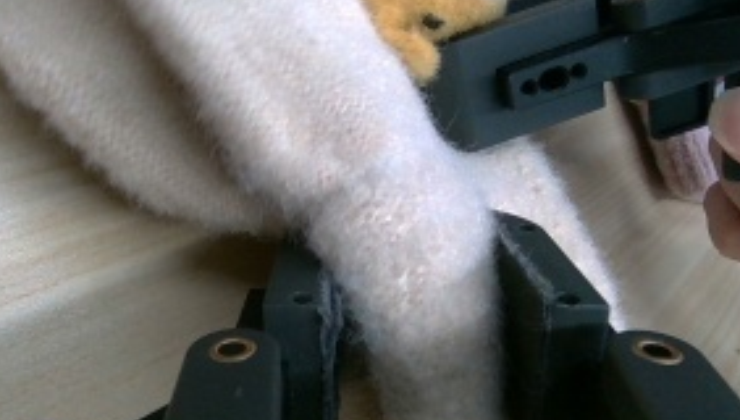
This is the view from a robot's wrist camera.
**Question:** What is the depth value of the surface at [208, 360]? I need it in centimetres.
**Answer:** 6.5 centimetres

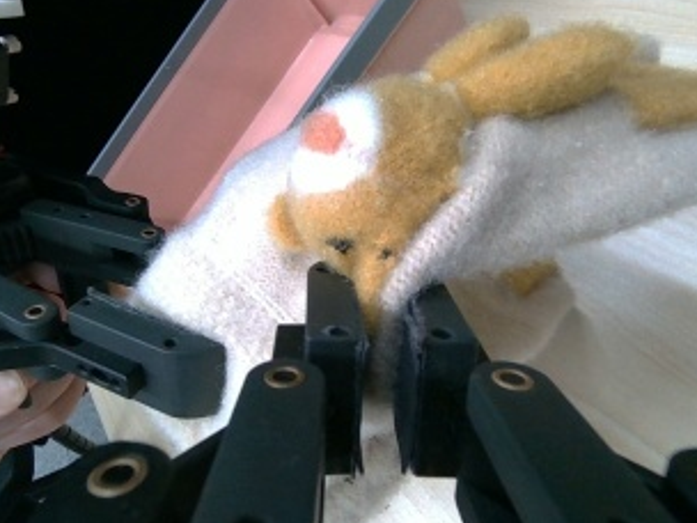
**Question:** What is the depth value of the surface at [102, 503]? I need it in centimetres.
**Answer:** 4.7 centimetres

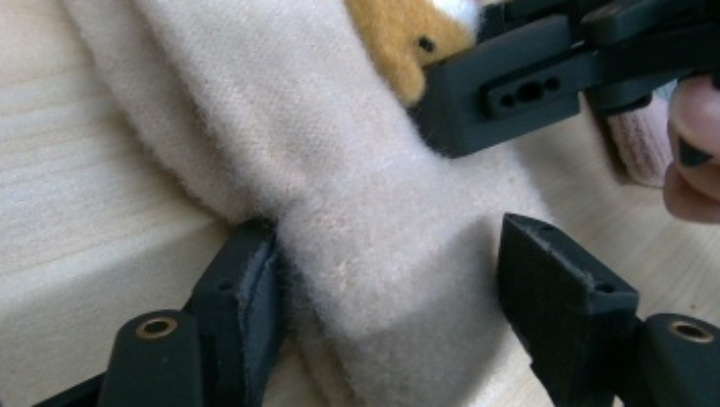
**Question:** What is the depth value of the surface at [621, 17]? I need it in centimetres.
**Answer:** 9.2 centimetres

